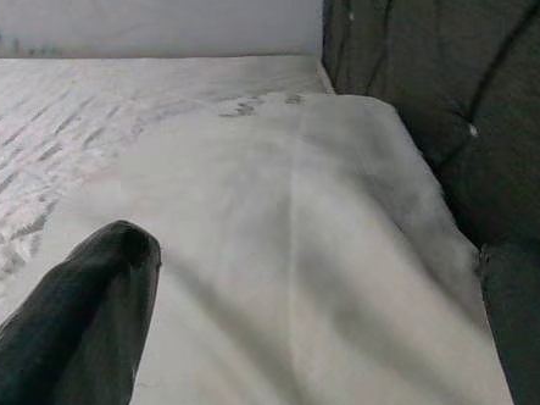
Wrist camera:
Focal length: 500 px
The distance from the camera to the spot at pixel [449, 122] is 41 centimeters.
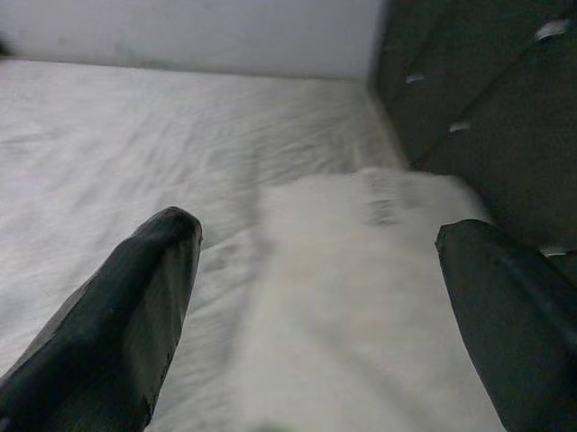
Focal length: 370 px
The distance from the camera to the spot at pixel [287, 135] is 95 centimeters.
